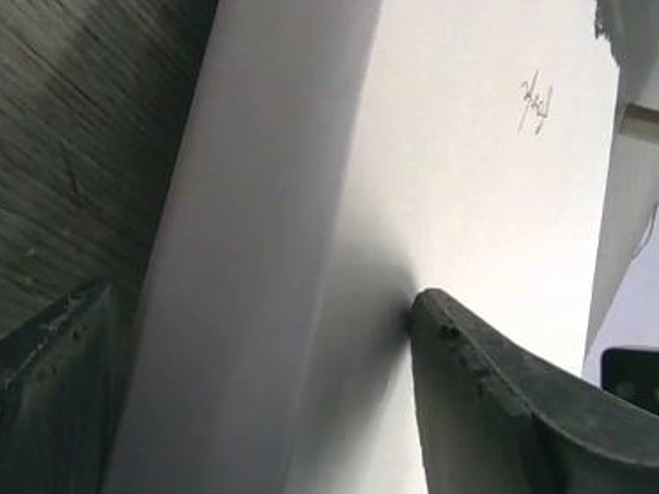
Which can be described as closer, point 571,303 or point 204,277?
point 204,277

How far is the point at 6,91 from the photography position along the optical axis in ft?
0.457

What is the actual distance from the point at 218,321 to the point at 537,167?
0.123 m

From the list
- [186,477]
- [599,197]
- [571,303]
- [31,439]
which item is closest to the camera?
[31,439]

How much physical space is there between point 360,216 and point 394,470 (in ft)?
0.183

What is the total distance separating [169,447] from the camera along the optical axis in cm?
12.9

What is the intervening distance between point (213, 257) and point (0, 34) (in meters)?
0.057

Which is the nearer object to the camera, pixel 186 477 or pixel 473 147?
pixel 186 477

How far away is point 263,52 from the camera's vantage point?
0.453ft

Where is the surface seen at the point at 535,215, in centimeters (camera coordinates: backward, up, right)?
(-22.2, 0.9, 5.8)

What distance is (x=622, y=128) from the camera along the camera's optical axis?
58.4 cm

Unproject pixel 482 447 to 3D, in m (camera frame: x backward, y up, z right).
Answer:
(-0.097, -0.025, 0.019)

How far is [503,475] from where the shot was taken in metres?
0.089

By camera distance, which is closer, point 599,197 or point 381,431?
point 381,431

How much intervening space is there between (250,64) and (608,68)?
181 millimetres

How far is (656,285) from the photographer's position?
0.851m

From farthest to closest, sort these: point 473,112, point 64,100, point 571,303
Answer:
point 571,303 > point 473,112 > point 64,100

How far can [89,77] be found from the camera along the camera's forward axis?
0.505 feet

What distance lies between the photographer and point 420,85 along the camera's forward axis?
15.3cm

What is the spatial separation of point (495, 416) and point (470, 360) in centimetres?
1.5

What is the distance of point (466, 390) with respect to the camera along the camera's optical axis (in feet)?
0.343

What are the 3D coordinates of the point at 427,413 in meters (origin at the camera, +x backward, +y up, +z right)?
(-0.132, -0.028, 0.016)

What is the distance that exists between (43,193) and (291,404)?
0.231 feet
